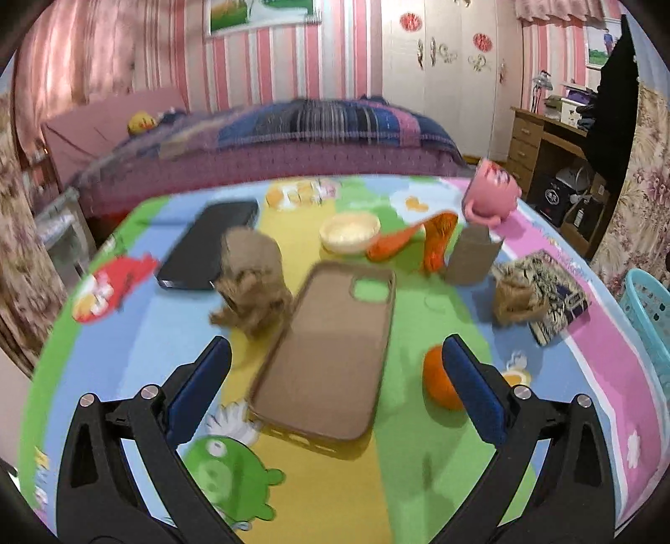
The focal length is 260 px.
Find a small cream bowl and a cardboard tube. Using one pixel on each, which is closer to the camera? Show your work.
Small cream bowl: at (350, 232), depth ~ 26.2 cm
Cardboard tube: at (473, 255), depth ~ 19.3 cm
Depths: 19.3 < 26.2
Answer: cardboard tube
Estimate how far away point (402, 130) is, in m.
0.911
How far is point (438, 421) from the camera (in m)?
0.128
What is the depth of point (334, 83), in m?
2.306
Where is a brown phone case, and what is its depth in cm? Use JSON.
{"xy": [331, 347], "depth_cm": 17.3}
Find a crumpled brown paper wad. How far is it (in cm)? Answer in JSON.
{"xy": [253, 280], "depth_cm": 16.9}
